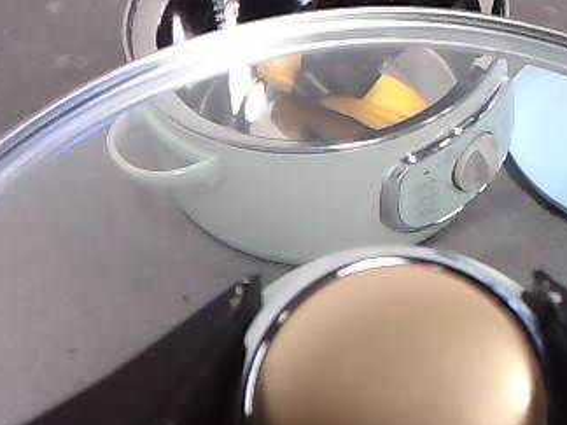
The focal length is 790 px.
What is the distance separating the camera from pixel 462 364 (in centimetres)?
10.0

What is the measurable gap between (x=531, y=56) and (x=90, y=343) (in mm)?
401

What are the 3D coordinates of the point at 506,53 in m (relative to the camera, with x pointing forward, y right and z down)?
(0.190, 0.055, -0.039)

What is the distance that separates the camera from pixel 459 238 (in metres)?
0.528

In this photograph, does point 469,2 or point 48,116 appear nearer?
point 48,116

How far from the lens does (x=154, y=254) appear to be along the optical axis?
559mm

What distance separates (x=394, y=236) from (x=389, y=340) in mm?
371

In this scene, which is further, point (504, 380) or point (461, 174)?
point (461, 174)

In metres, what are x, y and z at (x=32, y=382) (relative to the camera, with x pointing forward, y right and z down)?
(0.518, -0.148, 0.101)

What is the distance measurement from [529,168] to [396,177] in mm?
155

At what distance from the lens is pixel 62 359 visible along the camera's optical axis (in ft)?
1.718

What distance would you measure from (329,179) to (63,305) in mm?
214

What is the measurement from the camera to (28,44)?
2.306 ft

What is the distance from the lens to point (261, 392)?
10.4 centimetres

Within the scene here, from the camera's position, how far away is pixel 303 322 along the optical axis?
0.349ft

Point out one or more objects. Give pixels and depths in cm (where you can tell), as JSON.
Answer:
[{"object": "glass lid", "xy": [32, 296]}, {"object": "steamer", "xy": [328, 182], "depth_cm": 43.3}]

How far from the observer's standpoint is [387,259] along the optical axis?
109 millimetres

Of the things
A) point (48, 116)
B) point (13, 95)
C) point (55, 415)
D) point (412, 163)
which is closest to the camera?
point (55, 415)
